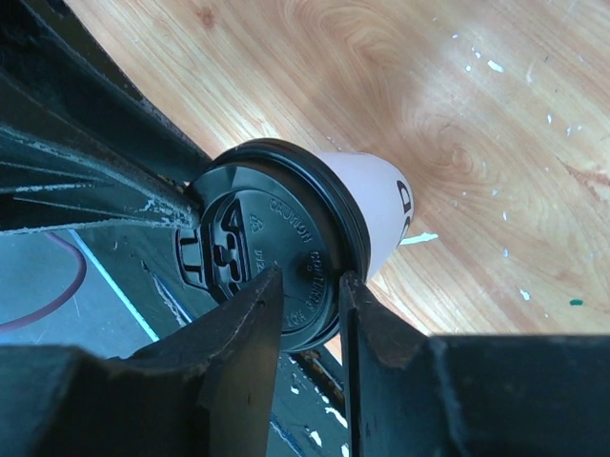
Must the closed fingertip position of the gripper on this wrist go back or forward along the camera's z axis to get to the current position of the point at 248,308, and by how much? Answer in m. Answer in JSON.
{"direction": "back", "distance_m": 0.047}

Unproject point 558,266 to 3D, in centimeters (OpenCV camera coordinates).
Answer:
(13.6, 2.0, 21.2)

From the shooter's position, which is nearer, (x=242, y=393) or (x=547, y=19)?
(x=242, y=393)

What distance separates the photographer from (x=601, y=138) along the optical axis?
0.188 metres

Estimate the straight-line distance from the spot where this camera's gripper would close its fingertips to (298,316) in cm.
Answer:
1.8

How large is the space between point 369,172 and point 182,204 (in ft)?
0.271

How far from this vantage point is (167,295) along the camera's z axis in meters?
0.383

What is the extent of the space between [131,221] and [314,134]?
0.465 ft

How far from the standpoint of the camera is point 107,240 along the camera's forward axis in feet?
1.346

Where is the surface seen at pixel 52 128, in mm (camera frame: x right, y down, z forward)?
(-76, -31, 127)

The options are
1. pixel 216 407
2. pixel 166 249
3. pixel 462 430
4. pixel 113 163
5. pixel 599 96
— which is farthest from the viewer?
pixel 166 249

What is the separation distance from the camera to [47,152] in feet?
0.450

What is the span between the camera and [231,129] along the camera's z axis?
303 millimetres

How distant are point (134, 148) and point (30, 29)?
50mm

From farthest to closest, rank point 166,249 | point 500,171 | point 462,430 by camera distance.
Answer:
point 166,249
point 500,171
point 462,430

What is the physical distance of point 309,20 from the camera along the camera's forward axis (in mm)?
251

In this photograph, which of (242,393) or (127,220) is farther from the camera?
(127,220)

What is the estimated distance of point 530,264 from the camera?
0.218 m

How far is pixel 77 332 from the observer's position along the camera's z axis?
0.488 meters

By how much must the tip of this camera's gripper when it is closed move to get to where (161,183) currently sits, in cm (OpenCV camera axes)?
(-5.5, -3.4, 0.4)

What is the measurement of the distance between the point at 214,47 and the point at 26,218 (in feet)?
0.614

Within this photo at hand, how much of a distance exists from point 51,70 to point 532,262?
0.236 meters

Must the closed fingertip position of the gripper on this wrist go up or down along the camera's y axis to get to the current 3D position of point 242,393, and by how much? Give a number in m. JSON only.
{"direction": "down", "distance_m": 0.017}

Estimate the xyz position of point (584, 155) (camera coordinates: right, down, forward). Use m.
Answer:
(0.139, -0.036, 0.194)

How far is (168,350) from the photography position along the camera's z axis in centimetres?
7.5

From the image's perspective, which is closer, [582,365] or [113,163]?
[582,365]

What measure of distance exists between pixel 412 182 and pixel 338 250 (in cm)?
11.7
